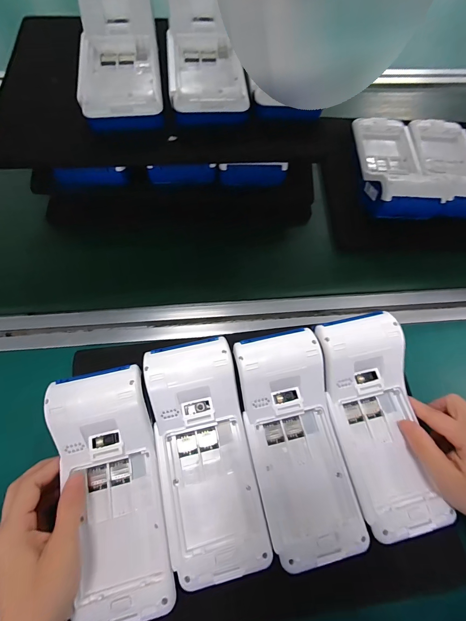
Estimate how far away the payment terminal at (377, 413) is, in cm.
28.8
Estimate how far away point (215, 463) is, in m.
0.24
